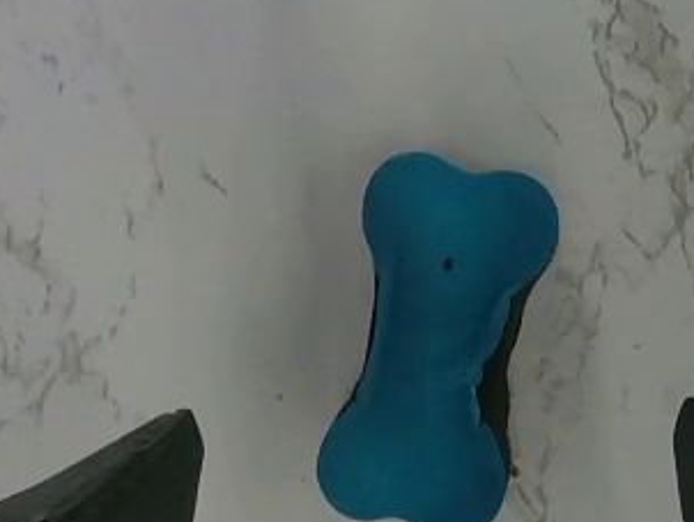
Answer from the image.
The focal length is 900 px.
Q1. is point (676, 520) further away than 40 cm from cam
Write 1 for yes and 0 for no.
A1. 0

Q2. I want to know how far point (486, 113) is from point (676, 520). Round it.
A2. 10 cm or so.

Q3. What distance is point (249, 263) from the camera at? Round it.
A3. Estimated at 20 cm.

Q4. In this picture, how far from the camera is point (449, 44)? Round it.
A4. Maybe 19 cm.

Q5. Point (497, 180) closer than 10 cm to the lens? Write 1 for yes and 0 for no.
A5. 0

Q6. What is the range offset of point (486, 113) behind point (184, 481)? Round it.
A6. Approximately 5 cm.

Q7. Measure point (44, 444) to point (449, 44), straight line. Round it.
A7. Around 13 cm.

